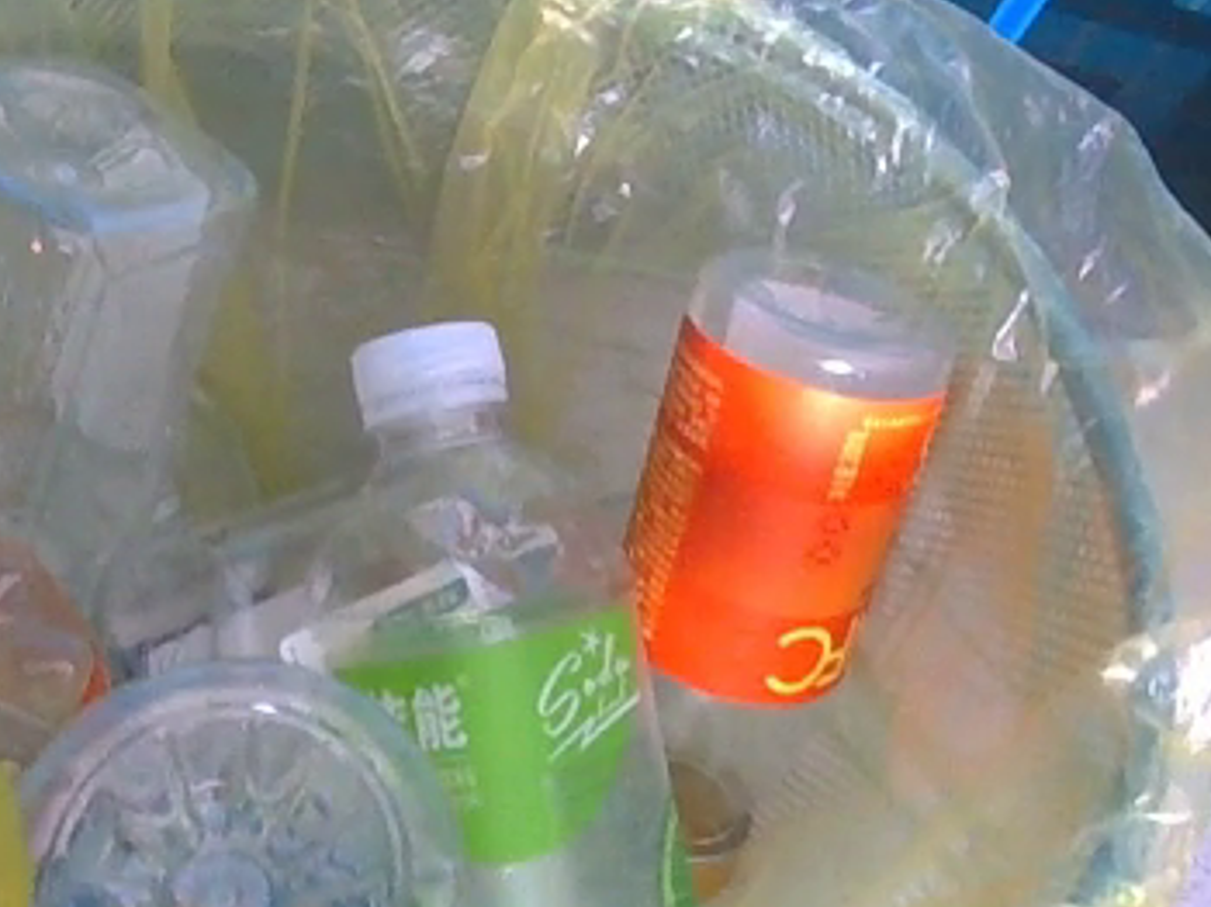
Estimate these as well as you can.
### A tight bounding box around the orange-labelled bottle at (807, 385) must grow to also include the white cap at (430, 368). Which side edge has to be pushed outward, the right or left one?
left

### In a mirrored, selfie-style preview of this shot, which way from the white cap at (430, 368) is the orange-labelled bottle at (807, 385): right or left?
left

